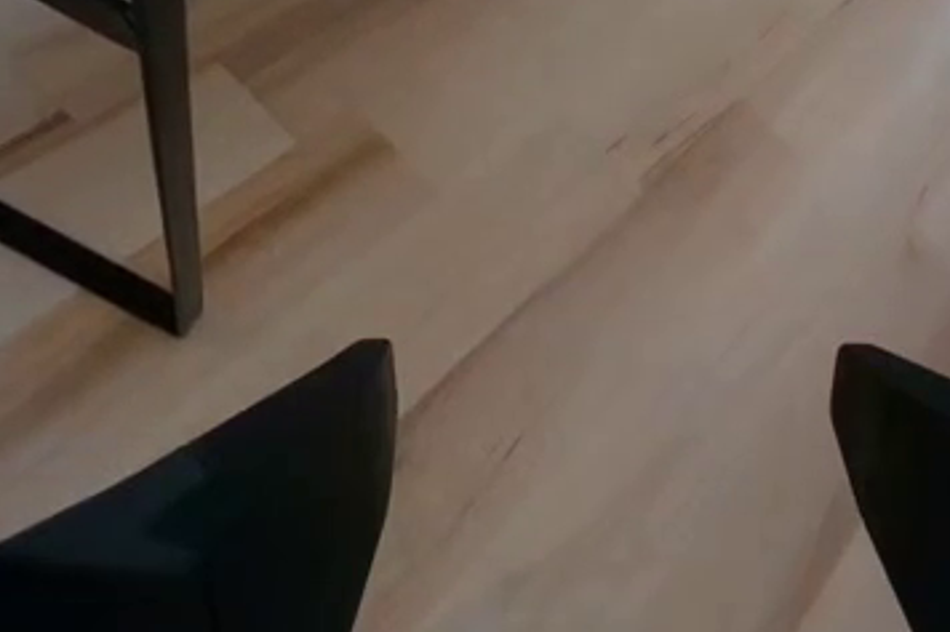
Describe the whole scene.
The camera looks down at a light wooden floor with brown streaks in the grain. Two dark gripper fingers stand apart at the bottom left and right of the view. Part of a dark furniture frame rests on the floor at the upper left.
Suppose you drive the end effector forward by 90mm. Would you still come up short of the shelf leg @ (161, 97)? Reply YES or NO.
NO.
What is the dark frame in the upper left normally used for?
It normally holds up a piece of furniture.
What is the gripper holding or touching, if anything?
Nothing, it is empty.
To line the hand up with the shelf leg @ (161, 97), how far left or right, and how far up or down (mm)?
left 81, up 26
